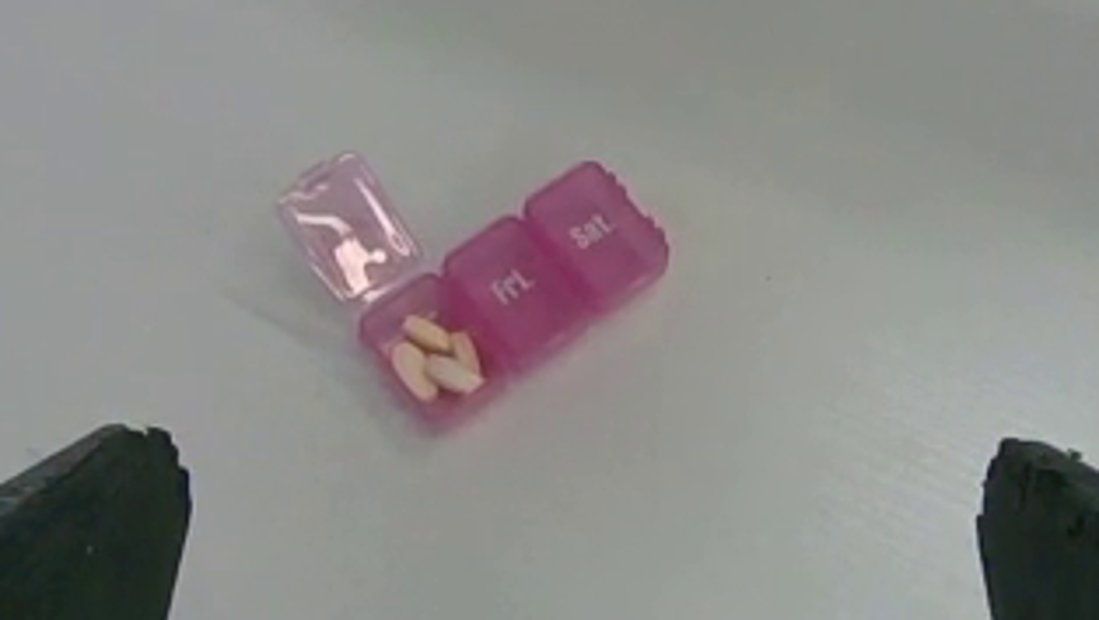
In relation to the pill box at column 547, row 271, is the lid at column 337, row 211 right or left in the image? Return JSON.
Answer: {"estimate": "left"}
Please say whether the lid is narrow enough for gripper fingers that open to 6 cm. Return JSON.
Answer: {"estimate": true}
